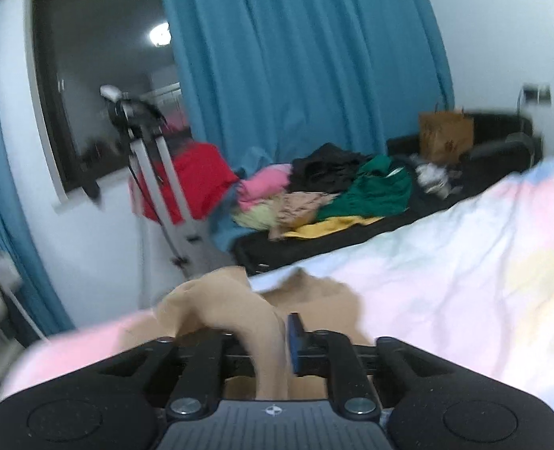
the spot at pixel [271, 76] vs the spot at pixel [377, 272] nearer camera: The spot at pixel [377, 272]
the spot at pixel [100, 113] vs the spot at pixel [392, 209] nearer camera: The spot at pixel [392, 209]
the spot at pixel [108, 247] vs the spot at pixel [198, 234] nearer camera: The spot at pixel [198, 234]
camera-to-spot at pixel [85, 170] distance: 1.4 meters
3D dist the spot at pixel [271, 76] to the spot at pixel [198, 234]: 0.8 meters
